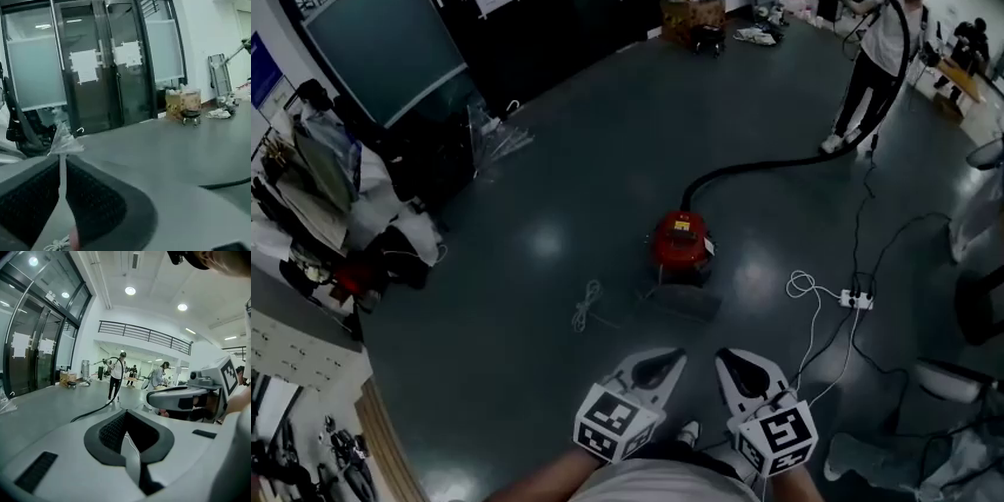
Work out how far pixel (18, 57) is from the camera's viewpoint. Answer in a sentence.
Pixel (18, 57) lies at roughly 6.4 feet from the camera.
At what distance from the camera does the grey floor @ (161, 151) appear? Answer in a sentence.
From where the picture was taken, the grey floor @ (161, 151) is about 7.7 feet away.
Estimate the camera's range to pixel (174, 168). Answer in a sentence.
In this image, the depth of pixel (174, 168) is roughly 6.4 feet.
is pixel (78, 96) nearer to camera compared to pixel (23, 116)
(Y/N)
N.
is pixel (173, 11) more distant from the lens than pixel (11, 107)
(Y/N)
Y.
